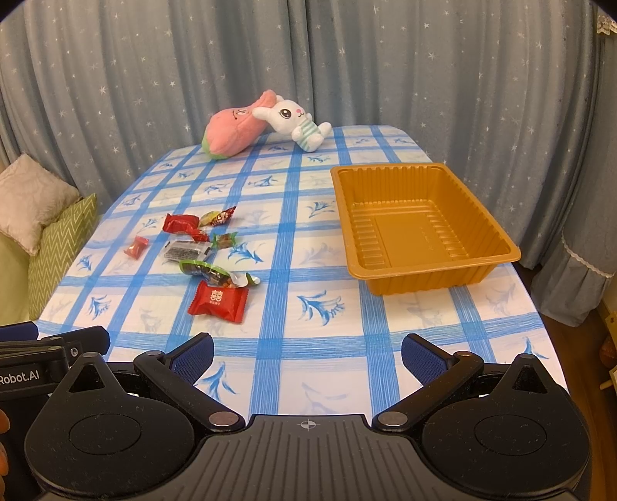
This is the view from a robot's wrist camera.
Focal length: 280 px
How far away does the orange tray at column 501, row 251 sit from the point where this was shot, in cm?
Answer: About 29.5 cm.
What is the distance between the orange tray at column 501, row 251 and the spot at column 406, row 170, measured point to point, in cm?
Answer: About 22.8 cm.
Looking at this photo, what's the depth of the spot at column 406, row 170, in cm?
Answer: About 45.7 cm.
